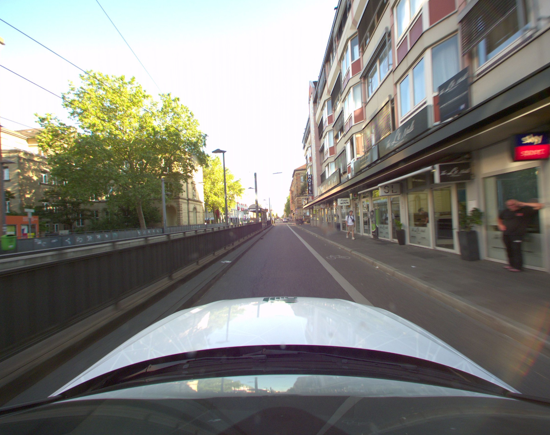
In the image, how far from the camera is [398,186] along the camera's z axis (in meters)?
9.09

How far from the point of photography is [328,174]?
69.0 ft

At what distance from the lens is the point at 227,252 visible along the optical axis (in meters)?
8.40

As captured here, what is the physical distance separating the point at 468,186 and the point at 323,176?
744 inches

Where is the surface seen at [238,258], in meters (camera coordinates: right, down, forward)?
(-1.41, 1.56, 8.12)

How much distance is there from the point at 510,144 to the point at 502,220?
5.84 ft

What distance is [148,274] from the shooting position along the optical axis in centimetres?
368

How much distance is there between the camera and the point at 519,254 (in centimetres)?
479

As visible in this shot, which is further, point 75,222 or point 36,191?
point 75,222

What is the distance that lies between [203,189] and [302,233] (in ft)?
134

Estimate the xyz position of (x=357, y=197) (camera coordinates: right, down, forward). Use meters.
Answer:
(5.55, -1.32, 14.00)

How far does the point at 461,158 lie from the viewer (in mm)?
5859

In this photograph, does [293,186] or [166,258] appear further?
[293,186]

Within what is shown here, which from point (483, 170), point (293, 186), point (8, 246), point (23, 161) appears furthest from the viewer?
point (293, 186)

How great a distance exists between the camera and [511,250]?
4570 millimetres

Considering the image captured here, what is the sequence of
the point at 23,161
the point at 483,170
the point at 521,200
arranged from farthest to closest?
the point at 23,161
the point at 483,170
the point at 521,200

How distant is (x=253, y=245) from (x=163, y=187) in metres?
16.3

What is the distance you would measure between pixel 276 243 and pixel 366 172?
6.45 m

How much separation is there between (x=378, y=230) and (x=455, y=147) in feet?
22.3

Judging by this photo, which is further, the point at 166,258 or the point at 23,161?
the point at 23,161

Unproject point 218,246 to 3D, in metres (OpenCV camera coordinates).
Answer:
(-2.08, 1.06, 7.72)

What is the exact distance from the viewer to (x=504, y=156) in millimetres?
4299

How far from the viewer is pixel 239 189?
59826 millimetres
